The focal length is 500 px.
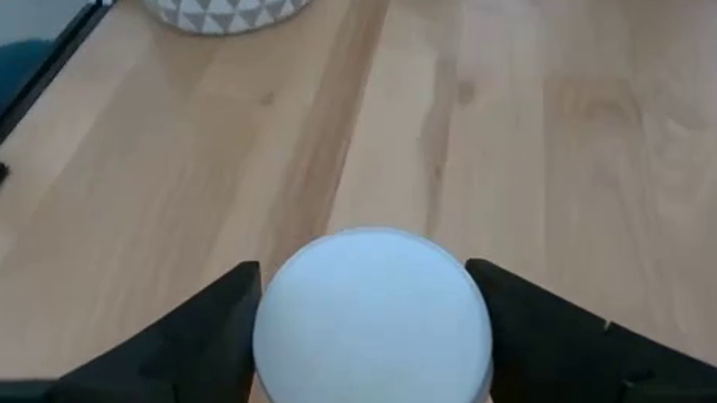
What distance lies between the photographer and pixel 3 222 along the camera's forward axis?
0.718 feet

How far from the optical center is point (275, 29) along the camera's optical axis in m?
0.30

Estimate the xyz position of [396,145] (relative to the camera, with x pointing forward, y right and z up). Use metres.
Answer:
(0.249, 0.018, 0.028)

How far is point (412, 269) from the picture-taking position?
3.84 inches

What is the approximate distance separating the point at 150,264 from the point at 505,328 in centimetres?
16.6

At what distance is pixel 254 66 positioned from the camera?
0.930ft

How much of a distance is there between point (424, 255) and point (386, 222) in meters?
0.12

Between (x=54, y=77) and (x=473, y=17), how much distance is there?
257 mm

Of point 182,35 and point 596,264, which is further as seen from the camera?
point 182,35

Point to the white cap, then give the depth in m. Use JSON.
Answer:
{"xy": [373, 330], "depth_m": 0.091}

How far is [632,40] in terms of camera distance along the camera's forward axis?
297 millimetres

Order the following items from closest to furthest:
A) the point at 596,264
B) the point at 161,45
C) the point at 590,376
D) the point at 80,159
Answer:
the point at 590,376
the point at 596,264
the point at 80,159
the point at 161,45

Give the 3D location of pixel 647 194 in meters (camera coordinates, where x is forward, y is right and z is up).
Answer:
(0.234, 0.129, 0.003)

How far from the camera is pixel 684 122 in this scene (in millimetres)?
260

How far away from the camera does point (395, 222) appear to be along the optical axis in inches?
8.77

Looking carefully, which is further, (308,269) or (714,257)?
(714,257)

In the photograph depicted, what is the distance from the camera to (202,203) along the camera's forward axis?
0.745ft

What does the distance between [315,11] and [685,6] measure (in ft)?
0.74
